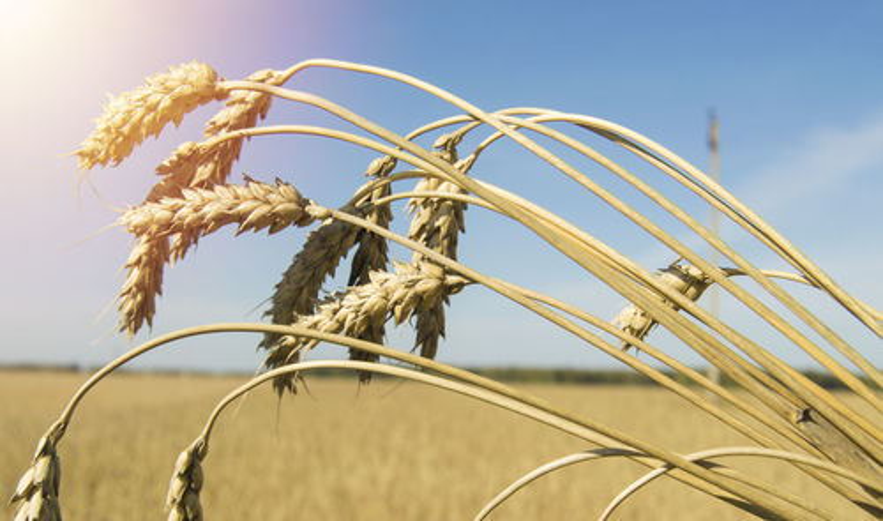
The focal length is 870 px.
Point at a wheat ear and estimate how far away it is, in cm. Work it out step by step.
Location: (438, 239)
Opposite edges: (428, 357), (445, 135)
Apparent size = √((445 - 428)² + (357 - 135)²) = 223 px
True size ≈ 9.7 cm
Distance = focal length · true size / apparent size = 870 · 9.7 / 223 = 37.8 cm
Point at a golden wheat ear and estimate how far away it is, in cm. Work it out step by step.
Location: (147, 112)
Opposite edges: (78, 156), (212, 69)
Apparent size = √((212 - 78)² + (156 - 69)²) = 160 px
True size ≈ 6.5 cm
Distance = focal length · true size / apparent size = 870 · 6.5 / 160 = 35.3 cm
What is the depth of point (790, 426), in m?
0.312
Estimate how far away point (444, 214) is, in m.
0.381
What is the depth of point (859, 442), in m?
0.297
